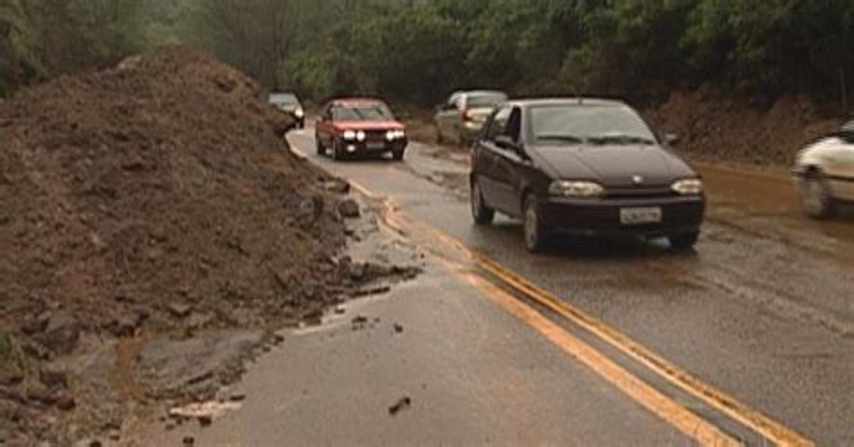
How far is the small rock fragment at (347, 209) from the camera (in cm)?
1739.1
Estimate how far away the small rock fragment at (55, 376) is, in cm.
796.5
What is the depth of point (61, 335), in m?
9.125
